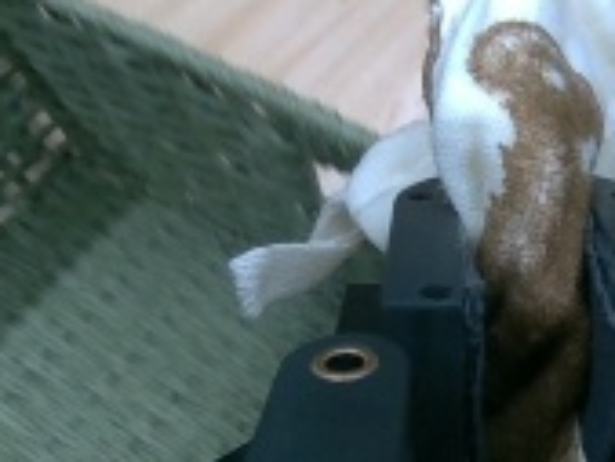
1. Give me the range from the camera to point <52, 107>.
33.1 cm.
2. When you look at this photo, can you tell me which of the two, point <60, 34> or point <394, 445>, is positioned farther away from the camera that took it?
Point <60, 34>.
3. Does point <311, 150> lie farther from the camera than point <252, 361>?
No.
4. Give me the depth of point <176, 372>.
29.5 cm.
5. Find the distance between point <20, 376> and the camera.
30.7 cm.
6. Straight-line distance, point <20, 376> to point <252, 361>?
8.5 cm.
